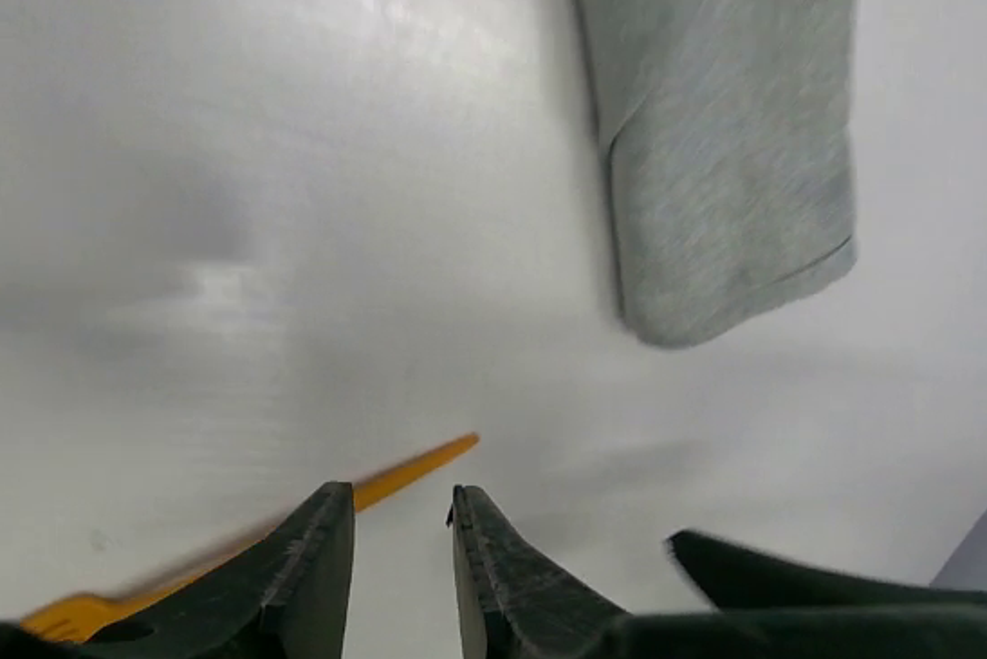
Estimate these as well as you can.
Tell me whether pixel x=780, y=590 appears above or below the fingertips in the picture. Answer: below
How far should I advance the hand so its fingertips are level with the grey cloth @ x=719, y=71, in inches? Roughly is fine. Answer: approximately 5 inches
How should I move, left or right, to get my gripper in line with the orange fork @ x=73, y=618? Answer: left
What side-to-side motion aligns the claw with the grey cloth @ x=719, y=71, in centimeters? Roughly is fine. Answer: 9 centimeters to the right
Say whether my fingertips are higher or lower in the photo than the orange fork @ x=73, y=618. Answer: higher
